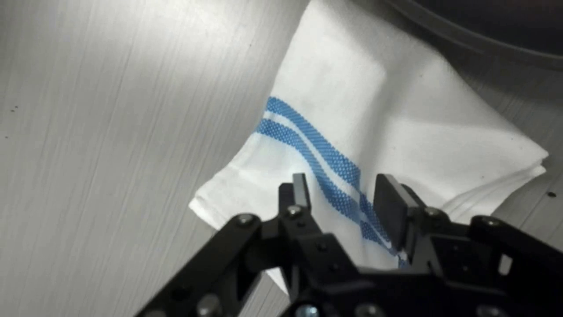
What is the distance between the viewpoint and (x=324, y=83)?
0.18 metres

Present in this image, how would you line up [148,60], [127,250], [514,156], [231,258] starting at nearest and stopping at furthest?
[231,258] → [514,156] → [148,60] → [127,250]

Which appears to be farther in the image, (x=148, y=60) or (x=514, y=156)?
(x=148, y=60)

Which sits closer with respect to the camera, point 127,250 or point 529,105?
point 529,105

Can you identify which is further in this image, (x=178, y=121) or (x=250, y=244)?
(x=178, y=121)

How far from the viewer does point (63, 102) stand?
0.770ft

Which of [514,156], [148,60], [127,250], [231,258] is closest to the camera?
[231,258]

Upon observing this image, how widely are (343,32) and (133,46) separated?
13.8cm

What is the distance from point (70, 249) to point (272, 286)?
0.17 m

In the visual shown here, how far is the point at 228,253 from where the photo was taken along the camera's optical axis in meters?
0.10

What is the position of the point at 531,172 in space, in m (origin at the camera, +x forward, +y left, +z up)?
(0.177, -0.136, -0.007)

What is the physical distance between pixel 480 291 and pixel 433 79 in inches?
5.10

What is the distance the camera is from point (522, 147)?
0.17 metres

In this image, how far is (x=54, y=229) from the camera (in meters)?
0.26

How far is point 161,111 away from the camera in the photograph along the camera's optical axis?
0.22 m

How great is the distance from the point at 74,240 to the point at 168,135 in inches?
4.93

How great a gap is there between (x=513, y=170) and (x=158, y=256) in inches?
9.58

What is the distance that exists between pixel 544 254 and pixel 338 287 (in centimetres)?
7.5

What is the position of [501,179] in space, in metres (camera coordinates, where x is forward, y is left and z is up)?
(0.179, -0.121, -0.011)

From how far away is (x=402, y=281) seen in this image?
0.307ft

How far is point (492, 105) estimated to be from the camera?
18.3 cm

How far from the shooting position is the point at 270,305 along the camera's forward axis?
0.24 metres

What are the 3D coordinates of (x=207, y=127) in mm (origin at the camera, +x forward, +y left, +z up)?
(218, 50, 21)
